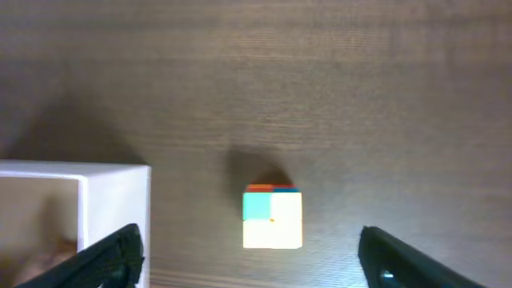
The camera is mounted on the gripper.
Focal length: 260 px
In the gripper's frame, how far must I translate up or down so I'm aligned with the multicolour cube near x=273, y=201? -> The gripper should go 2.8 in down.
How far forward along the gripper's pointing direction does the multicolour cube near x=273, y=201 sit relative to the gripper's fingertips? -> The multicolour cube near x=273, y=201 is 4.6 in ahead.
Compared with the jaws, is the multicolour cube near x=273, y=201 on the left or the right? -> I'm going with right.
